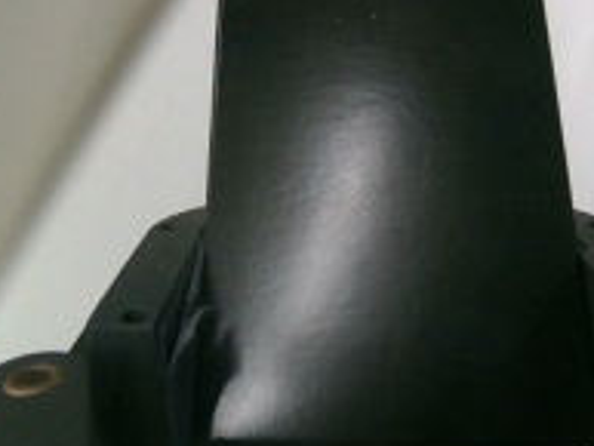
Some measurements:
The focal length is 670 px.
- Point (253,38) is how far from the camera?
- I'd say 4.1 in.
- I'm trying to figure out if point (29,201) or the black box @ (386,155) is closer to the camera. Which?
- That would be the black box @ (386,155).
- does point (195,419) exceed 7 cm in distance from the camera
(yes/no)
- yes
